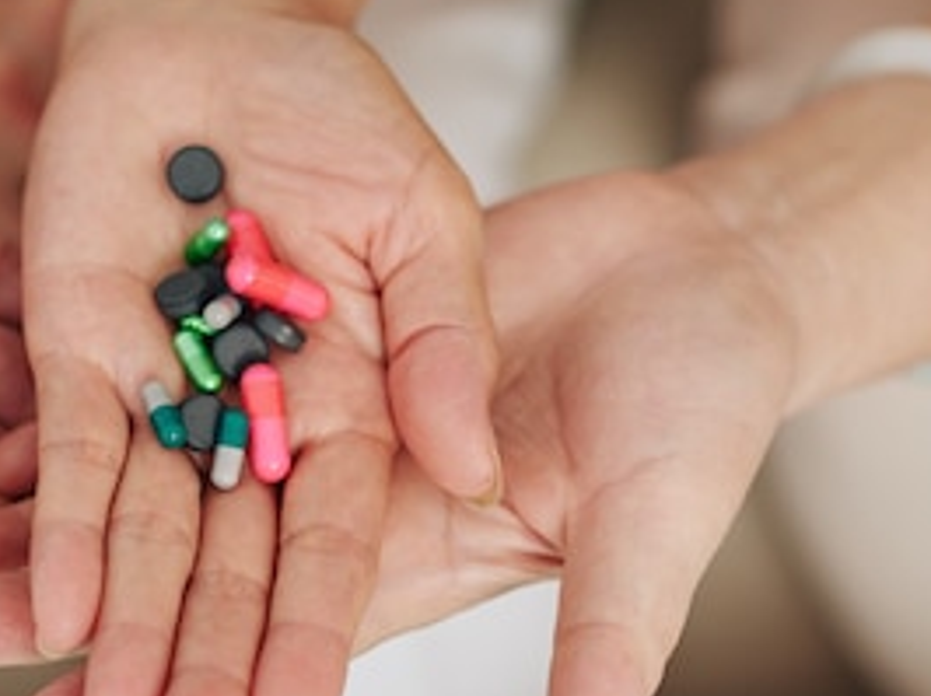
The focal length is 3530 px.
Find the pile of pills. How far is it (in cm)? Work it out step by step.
Location: (229, 334)
Edge pixels: (218, 155), (236, 484)
Size in pixels = sqrt((236 - 218)^2 + (484 - 155)^2) = 329 px
True size: about 7.5 cm
Distance from the camera = focal length * true size / size in pixels = 3530 * 7.5 / 329 = 80.5 cm
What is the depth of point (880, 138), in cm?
86.2
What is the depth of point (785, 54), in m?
0.99
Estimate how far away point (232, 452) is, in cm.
78.1
